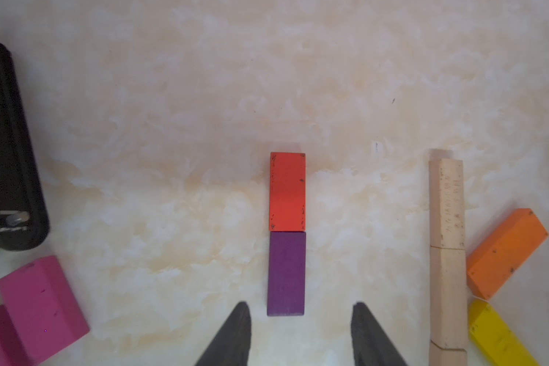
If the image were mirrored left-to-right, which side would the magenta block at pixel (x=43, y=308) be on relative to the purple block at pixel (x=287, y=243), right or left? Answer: Right
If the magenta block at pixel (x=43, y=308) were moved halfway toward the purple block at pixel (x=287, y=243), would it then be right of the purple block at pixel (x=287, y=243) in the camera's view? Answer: No
